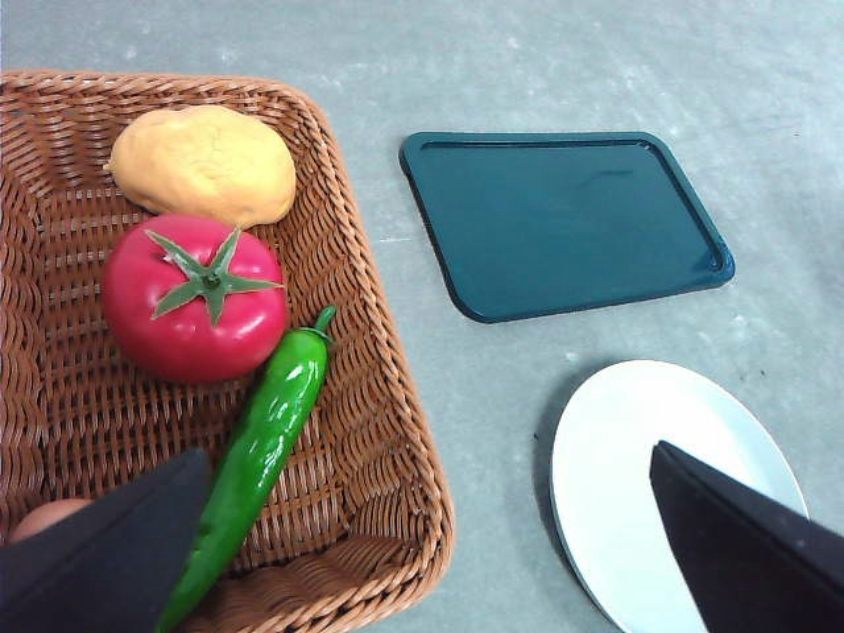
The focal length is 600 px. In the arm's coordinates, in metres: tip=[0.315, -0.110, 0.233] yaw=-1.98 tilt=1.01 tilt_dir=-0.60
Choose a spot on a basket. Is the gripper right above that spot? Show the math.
Basket: at (350, 541)
Spot straight below the gripper: (328, 600)
Error right in the image ~ 0.015 m
Error up in the image ~ 0.037 m
Image right, in the arm's axes = (cos(yaw), sin(yaw)) = (cos(-1.98), sin(-1.98)) = (-0.398, -0.917)
Image up, in the arm's axes = (-sin(yaw), cos(yaw)) = (0.917, -0.398)
Move = error right * image right + error up * image up = 0.015 * (-0.398, -0.917) + 0.037 * (0.917, -0.398) = (0.028, -0.028) m
Goal = tip + move = (0.315, -0.110) + (0.028, -0.028) = (0.343, -0.138) m
Distance to move = sqrt(0.028**2 + (-0.028)**2) = 0.040 m
Lined up (within 0.02 m)? 0.040 >= 0.02, so no
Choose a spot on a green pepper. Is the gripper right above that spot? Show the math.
Green pepper: at (273, 416)
Spot straight below the gripper: (328, 600)
Error right in the image ~ -0.033 m
Error up in the image ~ 0.083 m
Image right, in the arm's axes = (cos(yaw), sin(yaw)) = (cos(-1.98), sin(-1.98)) = (-0.398, -0.917)
Image up, in the arm's axes = (-sin(yaw), cos(yaw)) = (0.917, -0.398)
Move = error right * image right + error up * image up = -0.033 * (-0.398, -0.917) + 0.083 * (0.917, -0.398) = (0.089, -0.003) m
Goal = tip + move = (0.315, -0.110) + (0.089, -0.003) = (0.404, -0.113) m
Distance to move = sqrt(0.089**2 + (-0.003)**2) = 0.089 m
Lined up (within 0.02 m)? 0.089 >= 0.02, so no
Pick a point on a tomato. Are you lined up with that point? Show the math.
Tomato: at (162, 297)
Spot straight below the gripper: (328, 600)
Error right in the image ~ -0.088 m
Error up in the image ~ 0.115 m
Image right, in the arm's axes = (cos(yaw), sin(yaw)) = (cos(-1.98), sin(-1.98)) = (-0.398, -0.917)
Image up, in the arm's axes = (-sin(yaw), cos(yaw)) = (0.917, -0.398)
Move = error right * image right + error up * image up = -0.088 * (-0.398, -0.917) + 0.115 * (0.917, -0.398) = (0.140, 0.035) m
Goal = tip + move = (0.315, -0.110) + (0.140, 0.035) = (0.455, -0.075) m
Distance to move = sqrt(0.140**2 + 0.035**2) = 0.144 m
Lined up (within 0.02 m)? 0.144 >= 0.02, so no
